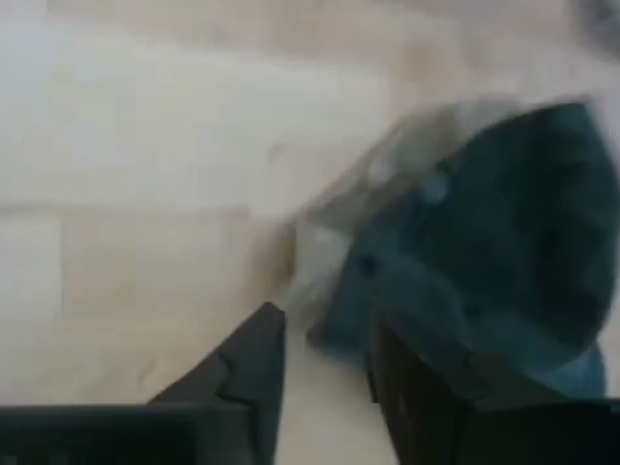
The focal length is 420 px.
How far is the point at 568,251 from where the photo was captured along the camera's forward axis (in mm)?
247

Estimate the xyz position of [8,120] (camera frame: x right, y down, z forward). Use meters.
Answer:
(-0.136, -0.051, 0.179)

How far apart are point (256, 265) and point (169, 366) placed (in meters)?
0.07

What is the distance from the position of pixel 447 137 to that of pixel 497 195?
0.181ft

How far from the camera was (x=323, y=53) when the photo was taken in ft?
0.81

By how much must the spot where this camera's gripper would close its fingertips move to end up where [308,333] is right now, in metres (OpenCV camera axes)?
(-0.005, 0.037, 0.127)

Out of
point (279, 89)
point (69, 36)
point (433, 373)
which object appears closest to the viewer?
point (433, 373)

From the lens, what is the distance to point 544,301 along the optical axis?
24.7 centimetres

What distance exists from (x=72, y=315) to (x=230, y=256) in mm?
81

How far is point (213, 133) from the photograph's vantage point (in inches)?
8.63

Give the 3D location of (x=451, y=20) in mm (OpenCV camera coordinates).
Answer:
(96, -145, 291)

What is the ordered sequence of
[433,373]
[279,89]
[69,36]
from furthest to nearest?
[279,89]
[69,36]
[433,373]

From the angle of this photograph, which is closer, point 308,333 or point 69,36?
point 69,36

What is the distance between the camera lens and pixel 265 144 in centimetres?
23.1

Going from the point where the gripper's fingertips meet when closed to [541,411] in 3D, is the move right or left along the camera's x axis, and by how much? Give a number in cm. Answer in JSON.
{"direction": "right", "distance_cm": 2.1}

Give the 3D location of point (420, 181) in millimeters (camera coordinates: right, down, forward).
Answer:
(68, -32, 266)

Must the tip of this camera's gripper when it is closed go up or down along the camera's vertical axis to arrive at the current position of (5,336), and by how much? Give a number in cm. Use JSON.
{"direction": "down", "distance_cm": 2.6}

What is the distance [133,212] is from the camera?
20.1cm

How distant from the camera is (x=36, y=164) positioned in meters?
0.18

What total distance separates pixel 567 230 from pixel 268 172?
175 mm

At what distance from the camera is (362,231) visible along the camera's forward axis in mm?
244

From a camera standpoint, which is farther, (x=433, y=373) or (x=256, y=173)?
(x=256, y=173)

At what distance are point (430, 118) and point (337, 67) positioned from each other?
73mm

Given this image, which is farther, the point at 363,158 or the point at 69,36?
the point at 363,158

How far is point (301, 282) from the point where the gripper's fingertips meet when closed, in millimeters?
126

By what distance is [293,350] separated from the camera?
0.770 feet

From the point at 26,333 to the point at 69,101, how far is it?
0.359 ft
